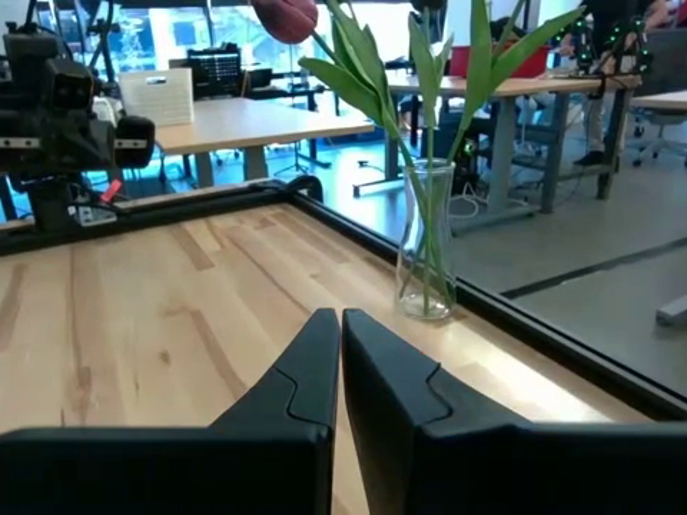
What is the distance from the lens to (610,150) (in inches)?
138.98

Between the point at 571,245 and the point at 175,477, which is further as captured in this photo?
the point at 571,245

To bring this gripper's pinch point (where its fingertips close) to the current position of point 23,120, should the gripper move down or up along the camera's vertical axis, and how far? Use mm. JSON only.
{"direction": "up", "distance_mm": 161}

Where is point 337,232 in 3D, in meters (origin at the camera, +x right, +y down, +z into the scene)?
(-0.011, -0.036, 0.669)

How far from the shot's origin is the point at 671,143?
4.36 metres

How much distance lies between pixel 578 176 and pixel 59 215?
357.9 cm

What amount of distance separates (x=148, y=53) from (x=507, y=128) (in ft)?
10.89

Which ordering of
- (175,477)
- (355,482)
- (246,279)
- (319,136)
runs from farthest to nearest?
(319,136), (246,279), (355,482), (175,477)

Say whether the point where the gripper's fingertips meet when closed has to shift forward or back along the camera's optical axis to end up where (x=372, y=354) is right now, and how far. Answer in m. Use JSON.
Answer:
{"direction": "back", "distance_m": 0.027}

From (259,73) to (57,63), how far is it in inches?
163.95

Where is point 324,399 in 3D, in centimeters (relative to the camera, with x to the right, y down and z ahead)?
(-0.3, 2.0, 6.5)

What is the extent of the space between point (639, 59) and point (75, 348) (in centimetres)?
409.0

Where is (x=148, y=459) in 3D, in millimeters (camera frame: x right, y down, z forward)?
(-14, 15, 33)

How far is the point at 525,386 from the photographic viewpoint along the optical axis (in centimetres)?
35.7

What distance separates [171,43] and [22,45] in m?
4.43

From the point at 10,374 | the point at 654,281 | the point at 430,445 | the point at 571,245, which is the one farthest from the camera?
the point at 571,245

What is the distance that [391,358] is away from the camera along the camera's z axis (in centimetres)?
8.1

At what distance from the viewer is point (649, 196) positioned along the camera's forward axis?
3529mm

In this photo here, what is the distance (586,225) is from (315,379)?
10.967 feet

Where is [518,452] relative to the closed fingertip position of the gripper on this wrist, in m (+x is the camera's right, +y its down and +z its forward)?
(0.014, -0.001, -0.069)

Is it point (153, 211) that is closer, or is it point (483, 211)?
point (153, 211)

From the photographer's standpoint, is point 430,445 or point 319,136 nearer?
point 430,445

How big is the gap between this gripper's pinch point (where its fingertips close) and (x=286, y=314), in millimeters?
358

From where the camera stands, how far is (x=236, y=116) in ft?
6.89

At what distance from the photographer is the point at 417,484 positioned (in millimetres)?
63

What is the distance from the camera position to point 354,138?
17.915 feet

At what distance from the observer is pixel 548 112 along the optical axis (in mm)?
3320
